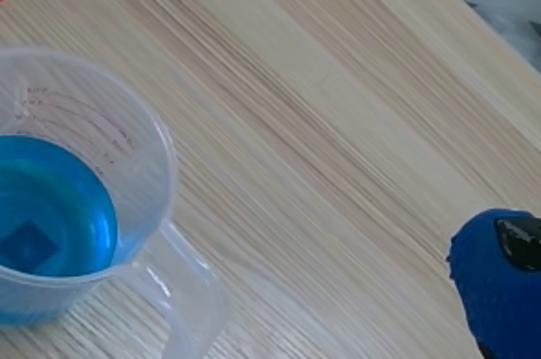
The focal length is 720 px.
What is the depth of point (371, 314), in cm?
38.9
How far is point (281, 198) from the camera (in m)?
0.395
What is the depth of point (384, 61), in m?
0.477
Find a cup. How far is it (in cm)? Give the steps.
Location: (55, 97)
Edges: (13, 324), (124, 84)
Size in the image = √((124 − 13)² + (324 − 84)²) = 264 px
Real size ≈ 10.3 cm
Depth = focal length × real size / size in the image = 720 × 10.3 / 264 = 28.1 cm
